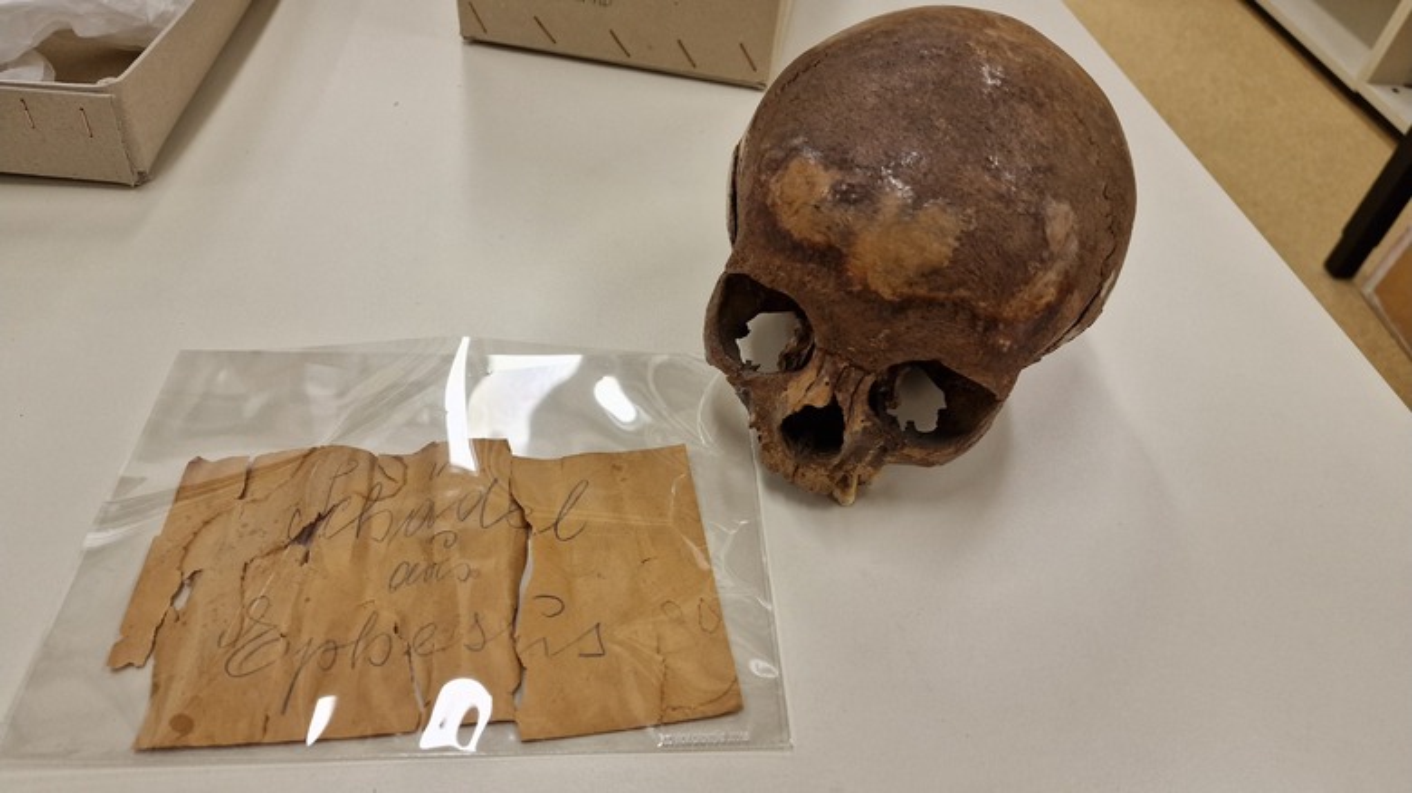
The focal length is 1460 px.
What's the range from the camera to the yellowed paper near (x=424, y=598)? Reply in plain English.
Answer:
43.0 centimetres or so.
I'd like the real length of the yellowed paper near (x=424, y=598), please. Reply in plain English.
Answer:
I'd say 17.2 centimetres.
